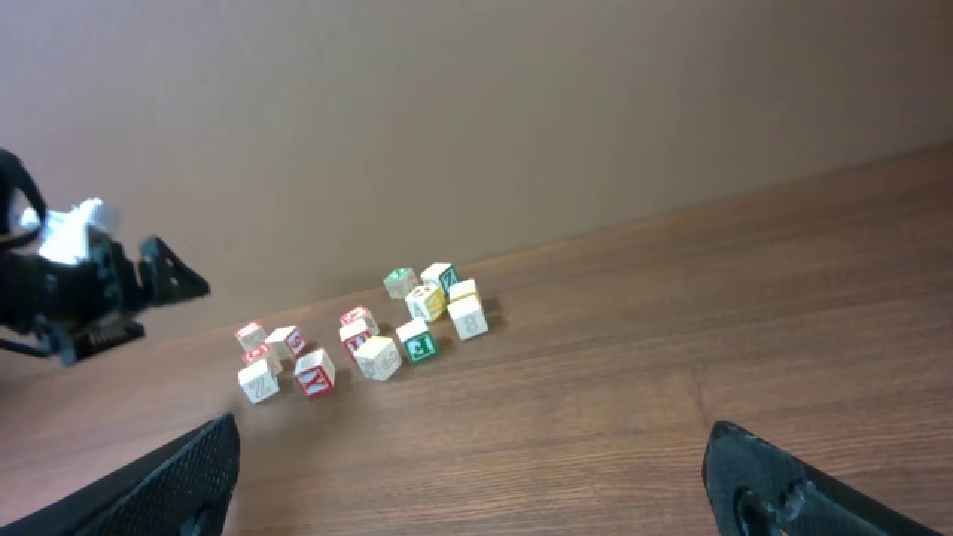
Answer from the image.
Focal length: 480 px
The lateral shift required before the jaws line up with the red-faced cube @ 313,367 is 16 cm left.
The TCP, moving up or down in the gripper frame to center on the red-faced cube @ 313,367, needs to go 22 cm down.
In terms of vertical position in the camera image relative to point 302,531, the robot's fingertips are further up.
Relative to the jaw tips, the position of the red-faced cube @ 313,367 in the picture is higher.
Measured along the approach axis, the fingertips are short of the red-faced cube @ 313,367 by 32 cm.
